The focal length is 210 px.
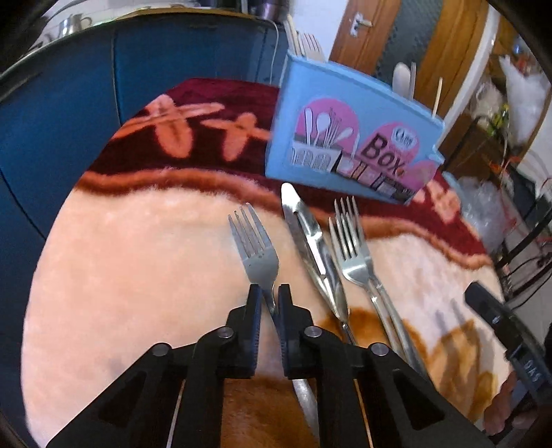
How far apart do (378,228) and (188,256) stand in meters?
0.161

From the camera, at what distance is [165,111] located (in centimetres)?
23.5

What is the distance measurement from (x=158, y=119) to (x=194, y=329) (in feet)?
0.845

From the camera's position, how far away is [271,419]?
0.276 ft

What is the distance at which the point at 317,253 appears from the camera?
0.474ft

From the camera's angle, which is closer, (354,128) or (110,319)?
(110,319)

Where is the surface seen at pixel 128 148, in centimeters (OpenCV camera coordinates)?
(-15.7, -9.7, 18.2)

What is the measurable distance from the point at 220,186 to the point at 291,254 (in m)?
0.081

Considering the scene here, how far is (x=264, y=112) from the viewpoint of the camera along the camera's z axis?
0.904ft

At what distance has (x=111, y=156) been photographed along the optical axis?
0.171 metres

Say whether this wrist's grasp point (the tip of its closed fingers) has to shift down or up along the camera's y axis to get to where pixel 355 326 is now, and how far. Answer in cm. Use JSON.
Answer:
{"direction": "down", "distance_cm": 2.6}

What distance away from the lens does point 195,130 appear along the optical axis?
216 mm

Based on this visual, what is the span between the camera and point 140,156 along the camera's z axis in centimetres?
17.6

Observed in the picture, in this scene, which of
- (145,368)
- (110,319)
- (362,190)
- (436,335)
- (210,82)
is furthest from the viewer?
(210,82)

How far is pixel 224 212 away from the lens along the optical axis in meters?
0.156

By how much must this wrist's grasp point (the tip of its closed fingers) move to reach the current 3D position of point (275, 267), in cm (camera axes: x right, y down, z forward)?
(0.2, -1.5, 0.1)

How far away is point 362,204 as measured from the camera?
0.642ft

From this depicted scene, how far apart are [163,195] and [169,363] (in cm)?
13.1

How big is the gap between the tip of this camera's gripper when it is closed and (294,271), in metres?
0.021

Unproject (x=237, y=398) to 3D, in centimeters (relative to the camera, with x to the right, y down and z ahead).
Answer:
(-1.8, 8.7, 8.9)

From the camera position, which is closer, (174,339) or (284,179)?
(174,339)

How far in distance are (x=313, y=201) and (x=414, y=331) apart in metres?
0.141

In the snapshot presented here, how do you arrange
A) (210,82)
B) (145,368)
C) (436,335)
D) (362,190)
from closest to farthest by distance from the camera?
(145,368) < (436,335) < (362,190) < (210,82)

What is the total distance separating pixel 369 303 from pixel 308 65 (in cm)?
17.3

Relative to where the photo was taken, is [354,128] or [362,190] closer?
[354,128]

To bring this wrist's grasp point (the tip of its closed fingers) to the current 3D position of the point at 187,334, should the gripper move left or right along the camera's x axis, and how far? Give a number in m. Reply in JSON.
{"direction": "left", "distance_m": 0.047}

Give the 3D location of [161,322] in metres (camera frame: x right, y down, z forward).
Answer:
(-0.063, 0.049, 0.103)
